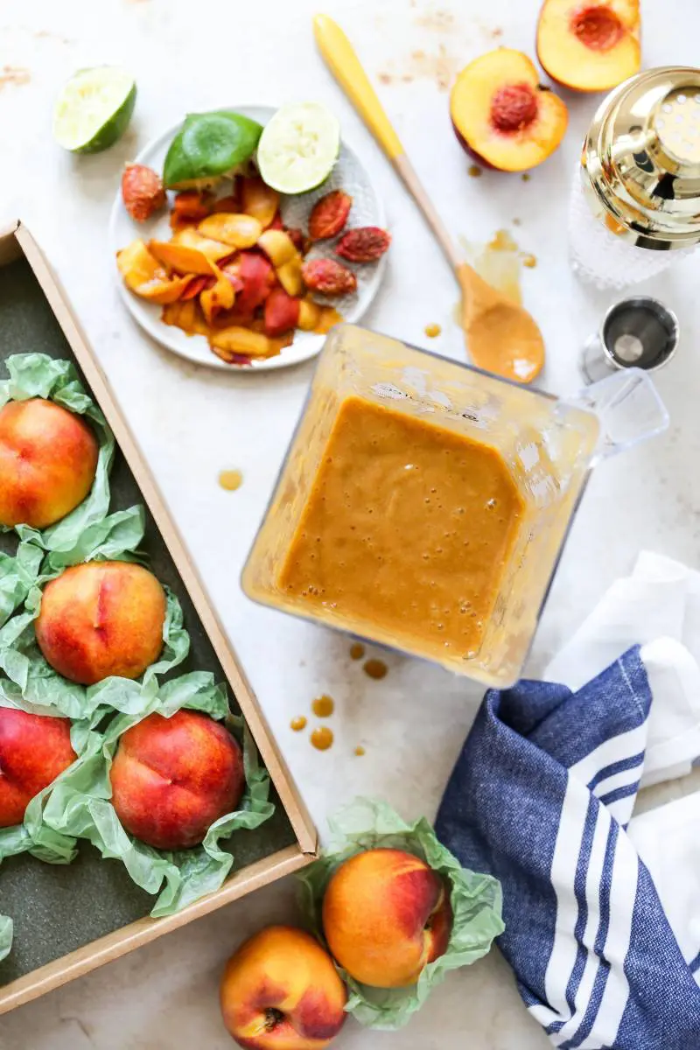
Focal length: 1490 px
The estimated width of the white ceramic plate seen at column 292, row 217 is 15.9 centimetres.
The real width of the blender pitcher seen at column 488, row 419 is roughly 18.4 centimetres.
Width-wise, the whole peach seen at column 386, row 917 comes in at 7.5 centimetres.
